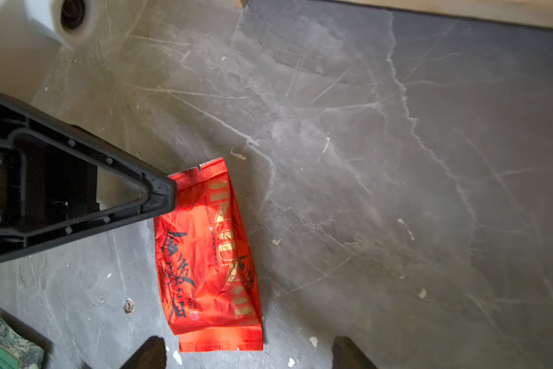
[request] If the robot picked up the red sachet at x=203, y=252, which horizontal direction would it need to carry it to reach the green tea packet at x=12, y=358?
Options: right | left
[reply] left
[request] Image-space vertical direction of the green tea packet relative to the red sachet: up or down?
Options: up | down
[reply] down
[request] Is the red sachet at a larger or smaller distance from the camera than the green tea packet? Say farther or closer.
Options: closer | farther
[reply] closer
